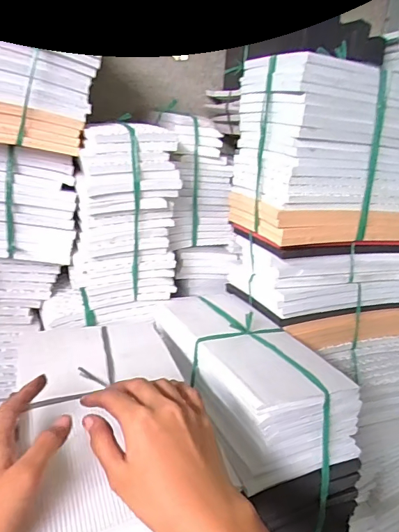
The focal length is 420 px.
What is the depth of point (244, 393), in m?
0.492
